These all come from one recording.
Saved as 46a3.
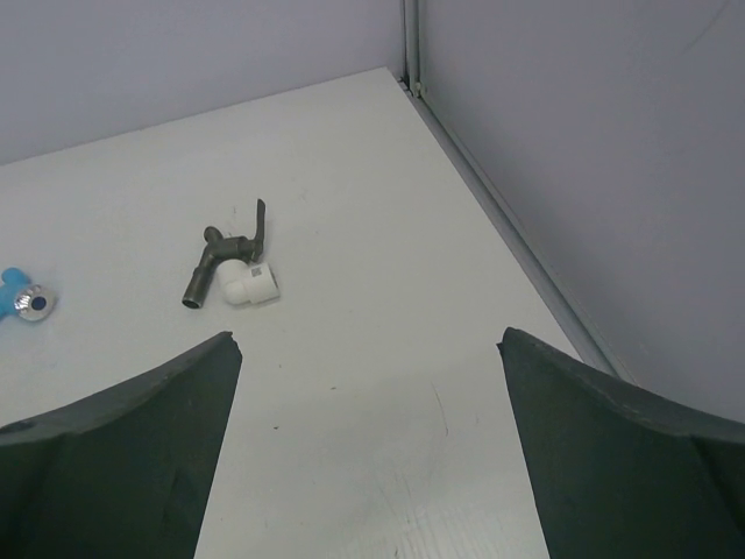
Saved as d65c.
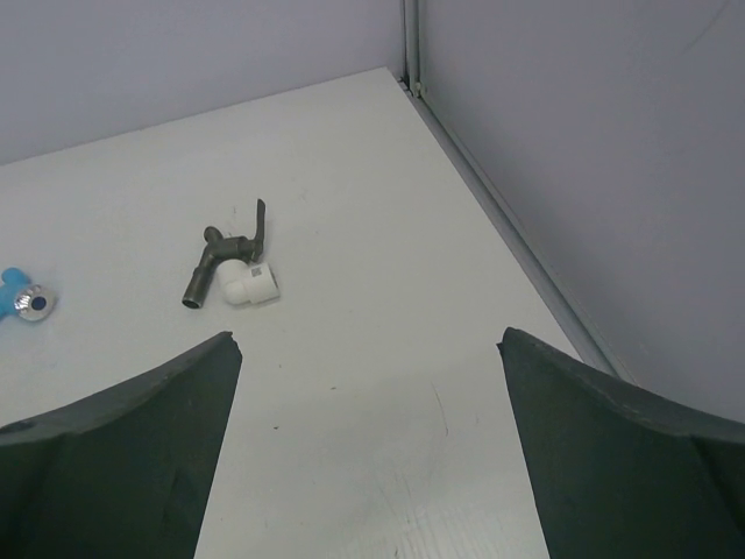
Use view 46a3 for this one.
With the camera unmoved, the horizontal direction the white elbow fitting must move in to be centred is right.
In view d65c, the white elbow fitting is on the left.
